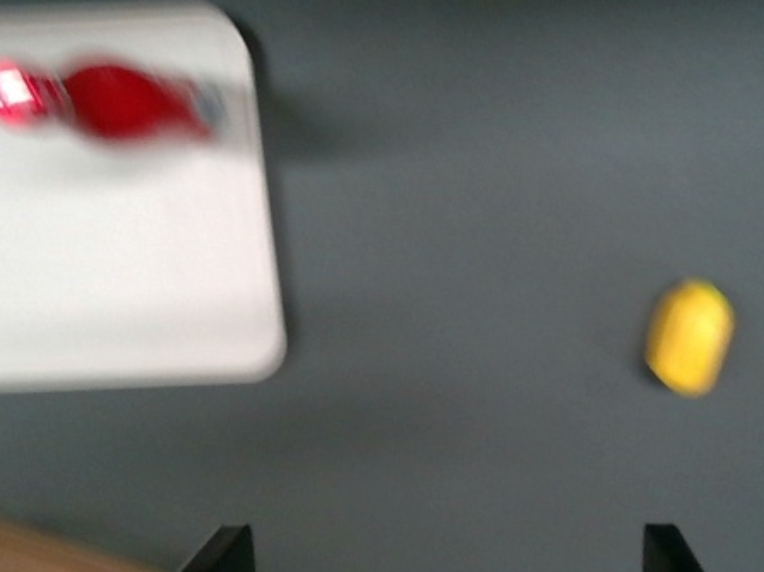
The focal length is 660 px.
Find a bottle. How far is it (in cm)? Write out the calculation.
Pixel: (115, 103)
Opposite edges: (101, 62), (101, 139)
Span in pixels = 139 - 62 = 77 px
True span ~ 3.9 cm
Distance from the camera = focal length * true span / span in pixels = 660 * 3.9 / 77 = 33.4 cm
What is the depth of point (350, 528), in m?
0.55
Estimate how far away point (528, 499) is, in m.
0.55
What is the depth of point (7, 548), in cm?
52.8
